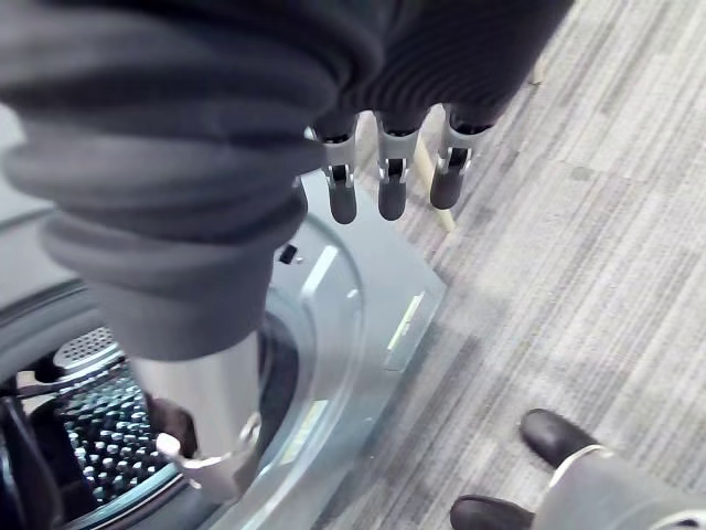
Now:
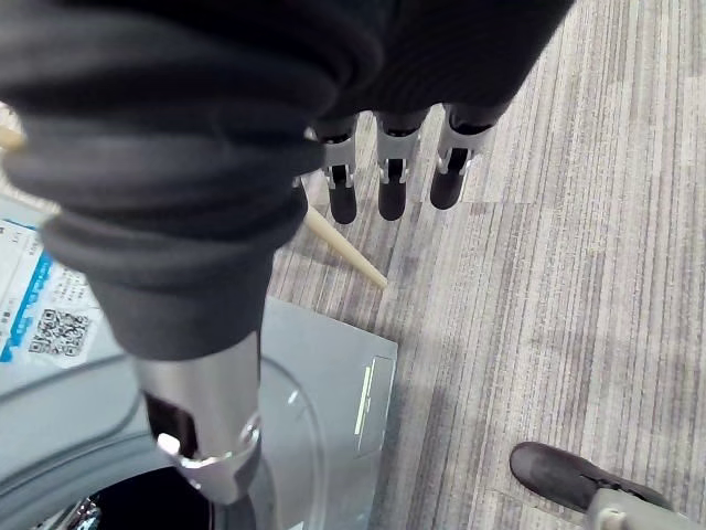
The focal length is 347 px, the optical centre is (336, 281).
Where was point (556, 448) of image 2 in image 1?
[570, 422]
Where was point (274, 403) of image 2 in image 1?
[334, 290]
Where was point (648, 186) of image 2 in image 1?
out of view
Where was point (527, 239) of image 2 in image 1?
[622, 218]
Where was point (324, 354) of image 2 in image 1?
[385, 267]
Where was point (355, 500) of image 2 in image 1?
[369, 404]
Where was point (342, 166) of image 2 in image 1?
on the gripper
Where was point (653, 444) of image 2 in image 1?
[669, 446]
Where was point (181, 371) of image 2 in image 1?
on the gripper
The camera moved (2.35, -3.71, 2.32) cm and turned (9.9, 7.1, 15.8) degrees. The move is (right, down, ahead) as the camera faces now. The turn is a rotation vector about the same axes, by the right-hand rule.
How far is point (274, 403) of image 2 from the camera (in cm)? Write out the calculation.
Same point in image 1: (334, 290)
Lens distortion: small
Corrected for the turn = (334, 290) rotated by (-9.9, -7.1, -15.8) degrees = (302, 357)
Shift in y = 357 − 403 = -46 px
Pixels from centre = 357 − 281 = 76 px
Depth = (focal length × move down − pixels from centre × move ahead) / shift = (347 × (-3.71) − 76 × 2.32) / (-46) = (-1287.37 − 176.32) / (-46) = -1463.69 / (-46) = 31.8 cm
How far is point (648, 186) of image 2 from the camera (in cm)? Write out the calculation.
Same point in image 1: out of view, so can't triangulate
Estimated depth ≈ 56.0 cm
